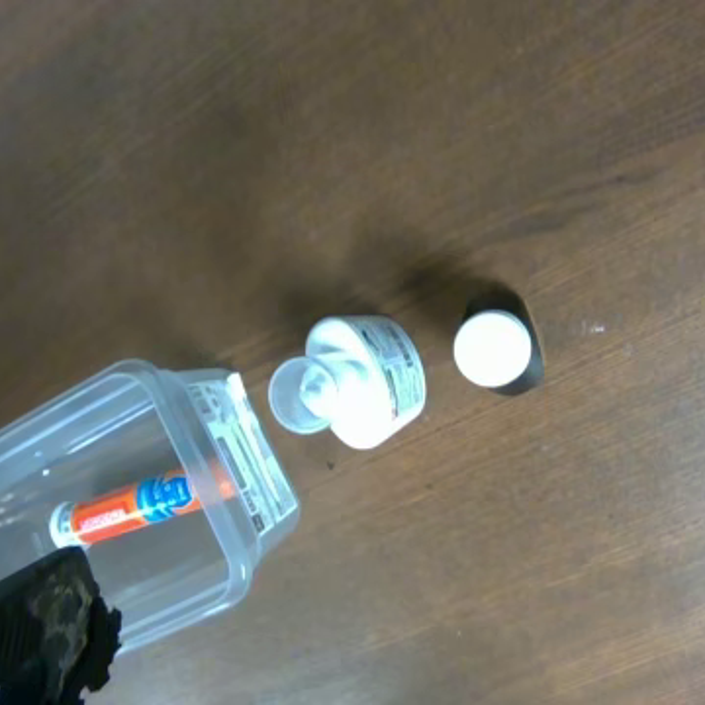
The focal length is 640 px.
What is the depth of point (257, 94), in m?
0.389
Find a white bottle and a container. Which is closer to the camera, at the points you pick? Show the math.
White bottle: pixel (349, 390), depth ≈ 27.2 cm
Container: pixel (87, 453), depth ≈ 43.9 cm
Comparison: 27.2 < 43.9
Answer: white bottle
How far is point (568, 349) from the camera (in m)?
0.352
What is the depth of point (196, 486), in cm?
30.5
